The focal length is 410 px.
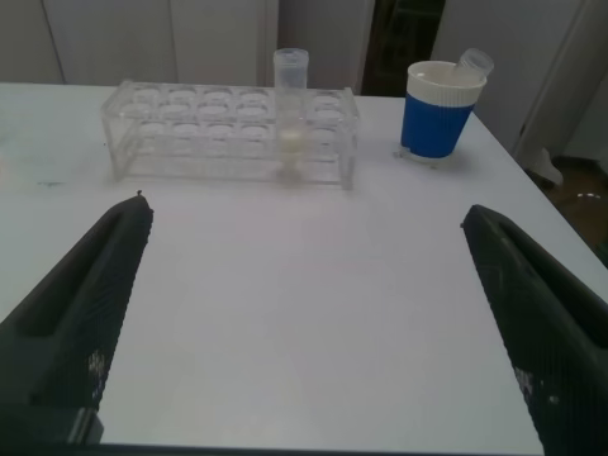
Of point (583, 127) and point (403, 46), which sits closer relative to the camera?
point (583, 127)

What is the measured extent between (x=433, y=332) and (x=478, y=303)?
0.162 ft

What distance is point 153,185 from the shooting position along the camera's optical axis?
0.399 meters

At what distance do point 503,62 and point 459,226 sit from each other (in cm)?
133.2

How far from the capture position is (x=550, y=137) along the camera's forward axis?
1.722 meters

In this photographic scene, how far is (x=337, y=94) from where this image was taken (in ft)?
1.413

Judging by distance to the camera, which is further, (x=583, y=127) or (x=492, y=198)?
(x=583, y=127)

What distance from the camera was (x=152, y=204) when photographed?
0.375 meters

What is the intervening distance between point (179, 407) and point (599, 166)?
7.067 ft

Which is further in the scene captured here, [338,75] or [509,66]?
[509,66]

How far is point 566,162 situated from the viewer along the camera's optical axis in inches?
75.23

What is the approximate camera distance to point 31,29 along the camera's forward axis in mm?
1212

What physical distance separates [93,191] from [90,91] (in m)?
0.259

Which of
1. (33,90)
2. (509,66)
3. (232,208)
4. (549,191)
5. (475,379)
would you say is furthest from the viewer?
(549,191)

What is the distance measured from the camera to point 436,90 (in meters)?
0.413

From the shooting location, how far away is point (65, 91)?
55.8 centimetres

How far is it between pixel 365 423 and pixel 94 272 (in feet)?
0.642

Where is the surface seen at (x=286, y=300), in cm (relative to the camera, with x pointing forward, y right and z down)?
(30.0, -1.3, 5.3)

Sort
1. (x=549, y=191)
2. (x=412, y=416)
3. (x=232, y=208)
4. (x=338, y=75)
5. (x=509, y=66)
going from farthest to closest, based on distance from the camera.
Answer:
1. (x=549, y=191)
2. (x=509, y=66)
3. (x=338, y=75)
4. (x=232, y=208)
5. (x=412, y=416)

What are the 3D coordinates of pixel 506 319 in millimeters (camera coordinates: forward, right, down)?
(103, 49, 22)

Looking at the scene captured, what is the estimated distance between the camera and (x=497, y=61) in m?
1.468

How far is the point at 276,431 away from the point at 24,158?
1.294ft

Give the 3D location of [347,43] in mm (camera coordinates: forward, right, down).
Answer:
(1173, 121, -520)
